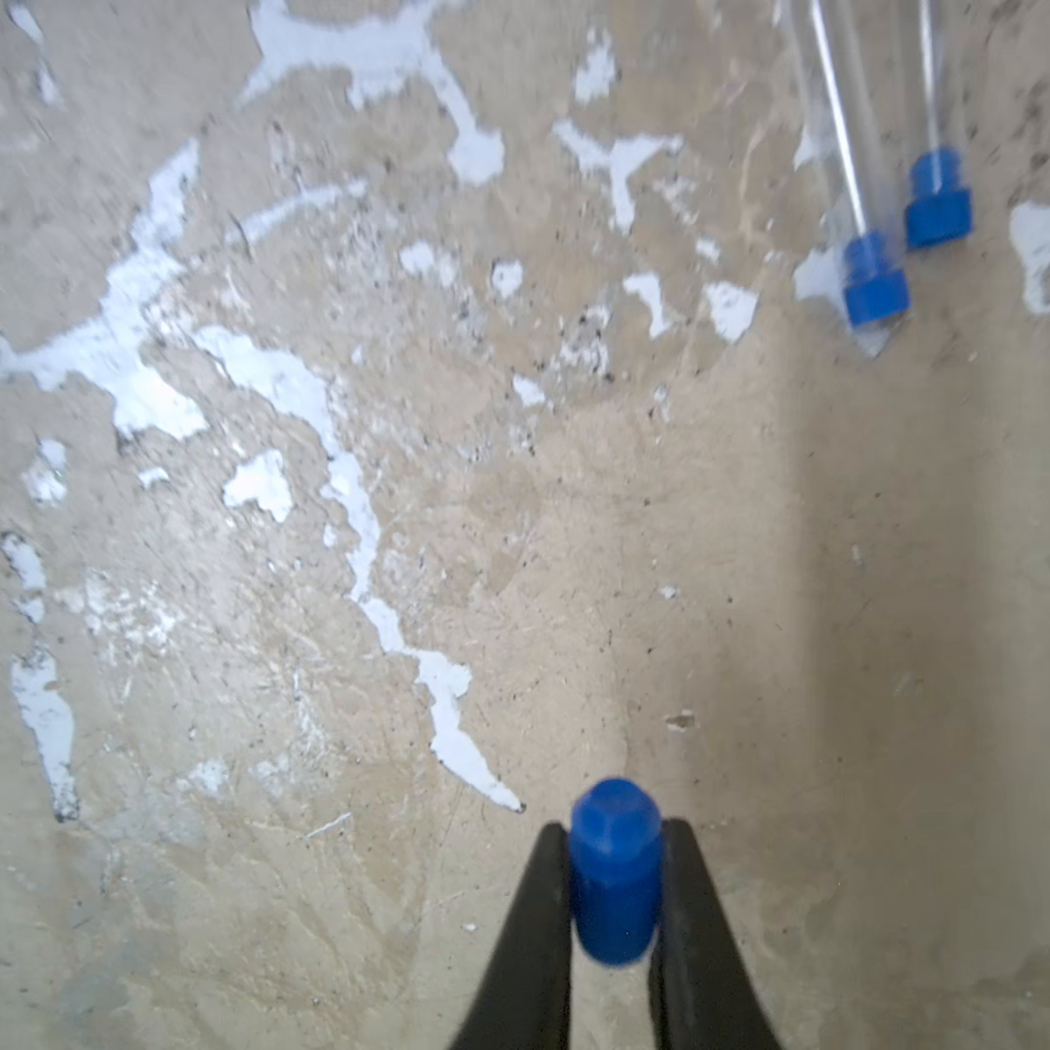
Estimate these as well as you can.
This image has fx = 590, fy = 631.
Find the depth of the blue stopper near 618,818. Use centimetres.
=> 8.4 centimetres.
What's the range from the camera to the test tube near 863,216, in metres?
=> 0.163 metres.
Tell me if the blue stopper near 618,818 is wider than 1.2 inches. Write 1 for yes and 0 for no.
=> 0
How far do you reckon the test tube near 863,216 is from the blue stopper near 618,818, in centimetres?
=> 15.8 centimetres.
